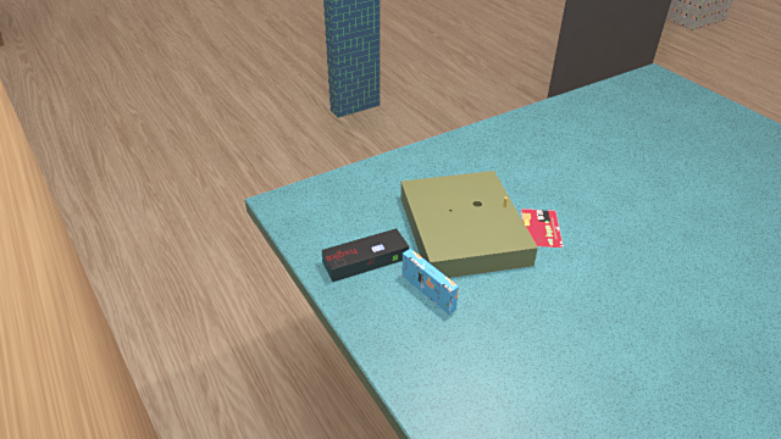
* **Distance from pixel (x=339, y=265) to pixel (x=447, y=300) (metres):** 0.15 meters
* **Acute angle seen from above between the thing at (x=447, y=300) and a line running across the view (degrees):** 50°
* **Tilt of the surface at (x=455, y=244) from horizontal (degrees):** 0°
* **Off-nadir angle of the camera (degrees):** 50°
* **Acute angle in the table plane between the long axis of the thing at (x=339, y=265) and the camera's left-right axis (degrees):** 24°
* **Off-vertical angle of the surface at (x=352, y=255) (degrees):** 89°
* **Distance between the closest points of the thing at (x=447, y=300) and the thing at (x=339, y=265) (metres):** 0.02 meters
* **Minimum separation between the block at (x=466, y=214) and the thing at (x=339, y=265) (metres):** 0.02 meters
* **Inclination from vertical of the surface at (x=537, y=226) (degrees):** 90°
